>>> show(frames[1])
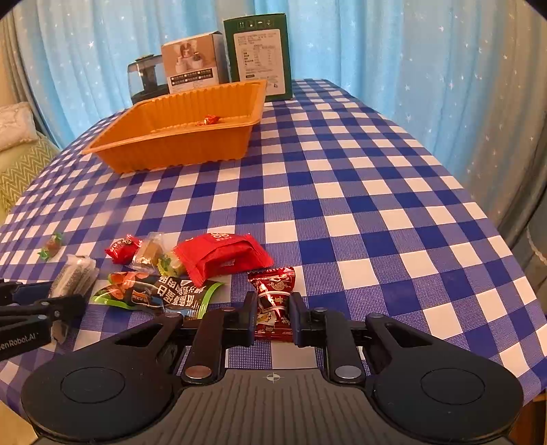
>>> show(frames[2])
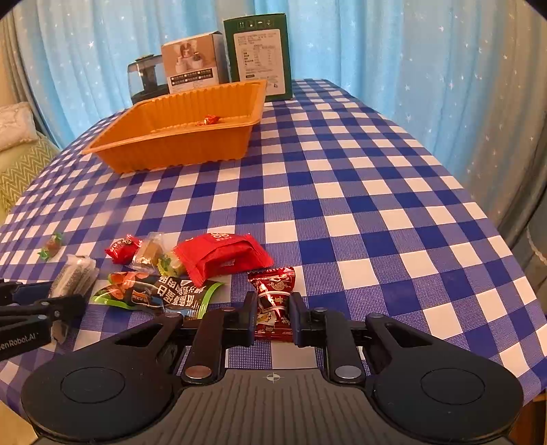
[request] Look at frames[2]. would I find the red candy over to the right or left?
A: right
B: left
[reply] B
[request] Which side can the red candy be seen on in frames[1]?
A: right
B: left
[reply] B
